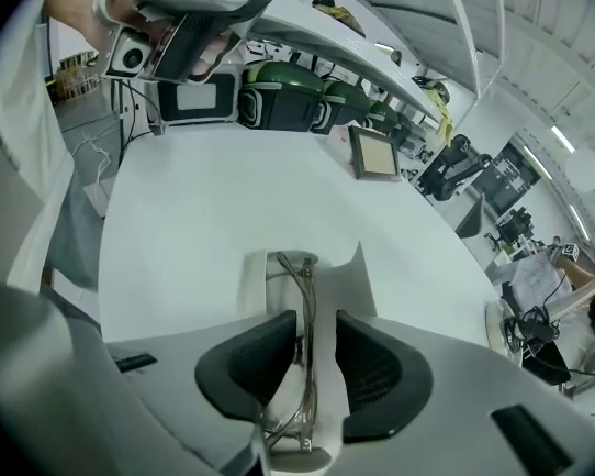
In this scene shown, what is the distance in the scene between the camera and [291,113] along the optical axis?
0.511m

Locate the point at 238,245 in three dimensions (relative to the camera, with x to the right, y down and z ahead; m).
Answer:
(-0.058, 0.008, 0.161)

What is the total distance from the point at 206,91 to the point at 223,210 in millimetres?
490

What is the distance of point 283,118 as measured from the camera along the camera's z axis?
0.506 metres

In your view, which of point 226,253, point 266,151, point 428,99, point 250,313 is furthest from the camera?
point 428,99

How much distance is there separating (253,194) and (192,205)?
0.237 ft

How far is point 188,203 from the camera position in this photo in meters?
0.171

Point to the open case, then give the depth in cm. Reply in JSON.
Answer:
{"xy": [349, 277], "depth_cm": 13.4}

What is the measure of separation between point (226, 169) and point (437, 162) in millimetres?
2578

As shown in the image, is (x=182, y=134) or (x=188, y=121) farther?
(x=188, y=121)

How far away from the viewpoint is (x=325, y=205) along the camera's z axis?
22.7 cm

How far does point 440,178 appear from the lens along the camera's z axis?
1.509 meters

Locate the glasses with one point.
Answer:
(305, 353)

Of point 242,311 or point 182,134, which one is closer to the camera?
point 242,311

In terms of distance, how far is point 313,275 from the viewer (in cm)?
16.1

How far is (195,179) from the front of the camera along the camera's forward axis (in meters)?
0.193

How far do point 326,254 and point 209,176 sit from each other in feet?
0.593

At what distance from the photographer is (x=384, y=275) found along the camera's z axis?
0.186m

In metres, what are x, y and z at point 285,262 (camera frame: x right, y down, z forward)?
(-0.011, 0.024, 0.163)
